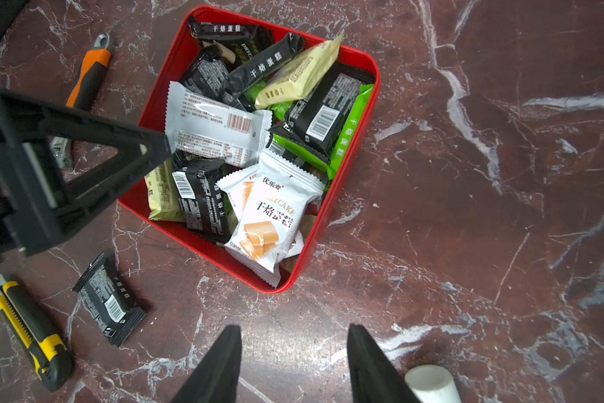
jaw alignment to the black cookie packet at (x=244, y=39) (cm; positive means right and up): [-4.5, 11.6]
lateral correction for the white packet at (x=209, y=129) (cm; count right as positive): -7.5
forward distance from the gripper tips along the gripper's axis to the black cookie packet at (x=244, y=39) (cm): 18.4
wrist frame vert delta from the tool axis to the storage box at (x=184, y=49) (cm; use signs: + is up): 11.0
